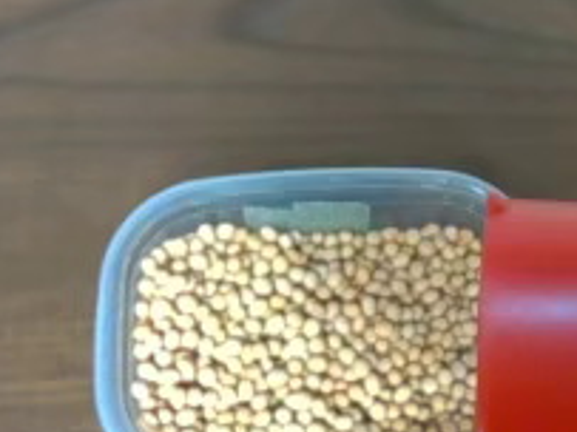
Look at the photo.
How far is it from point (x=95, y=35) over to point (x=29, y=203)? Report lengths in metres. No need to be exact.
Approximately 0.09 metres
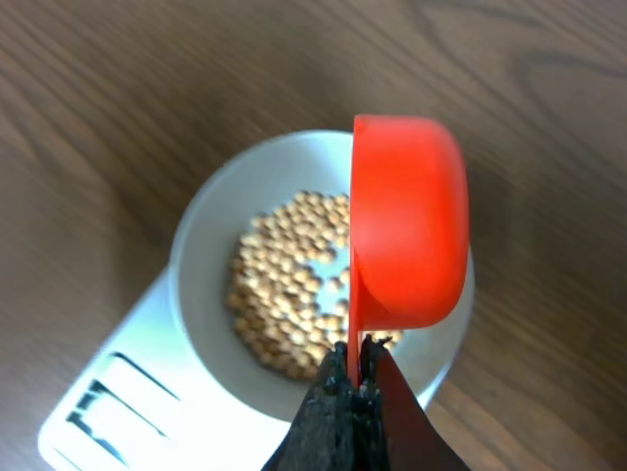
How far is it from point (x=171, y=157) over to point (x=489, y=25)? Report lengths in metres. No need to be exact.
Approximately 0.24 metres
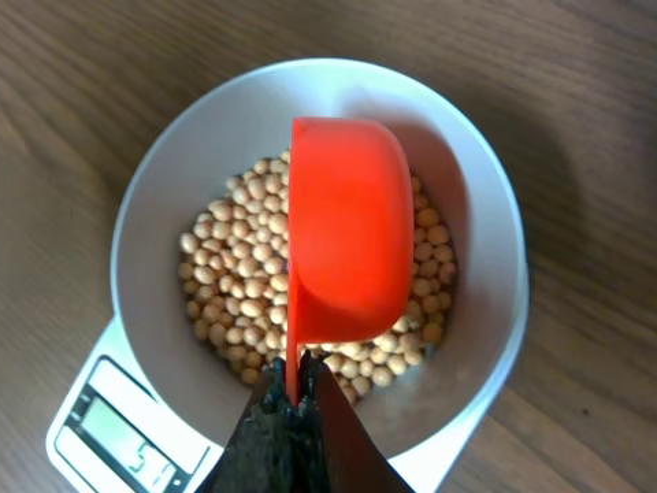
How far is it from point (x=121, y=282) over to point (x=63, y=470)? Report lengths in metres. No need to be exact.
Approximately 0.13 metres
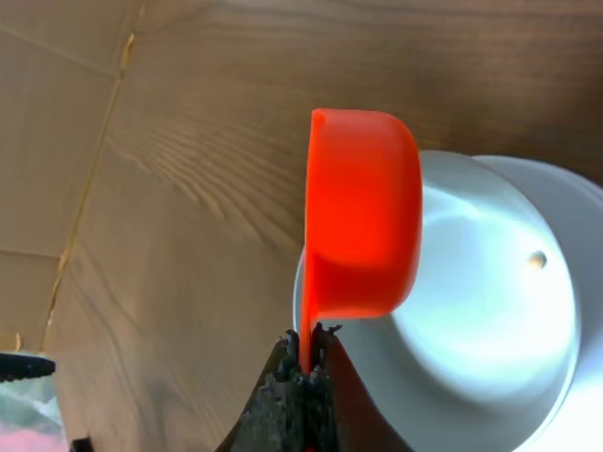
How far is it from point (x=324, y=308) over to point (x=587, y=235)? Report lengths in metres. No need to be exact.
Approximately 0.12 metres
